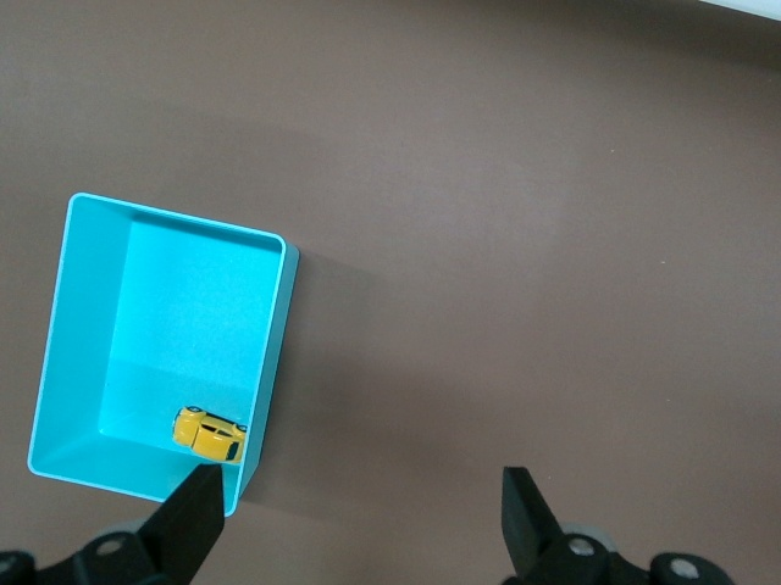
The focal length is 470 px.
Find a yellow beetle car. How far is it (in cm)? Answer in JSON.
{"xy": [215, 438], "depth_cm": 58.6}
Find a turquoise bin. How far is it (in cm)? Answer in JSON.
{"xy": [172, 301], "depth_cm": 61.6}
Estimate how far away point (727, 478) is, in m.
0.607
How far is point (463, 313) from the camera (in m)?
0.605
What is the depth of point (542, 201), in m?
0.592
